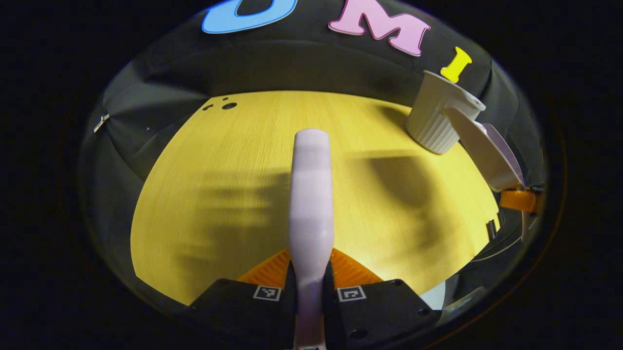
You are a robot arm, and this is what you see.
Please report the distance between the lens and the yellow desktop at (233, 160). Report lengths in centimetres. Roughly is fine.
About 28 centimetres.
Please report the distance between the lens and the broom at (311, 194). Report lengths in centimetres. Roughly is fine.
About 11 centimetres.
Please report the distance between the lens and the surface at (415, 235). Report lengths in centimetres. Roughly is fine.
About 21 centimetres.
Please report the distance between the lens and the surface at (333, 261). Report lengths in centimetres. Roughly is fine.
About 11 centimetres.
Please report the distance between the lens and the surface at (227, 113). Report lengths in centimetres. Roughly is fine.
About 40 centimetres.
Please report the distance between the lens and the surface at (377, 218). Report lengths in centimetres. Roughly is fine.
About 23 centimetres.
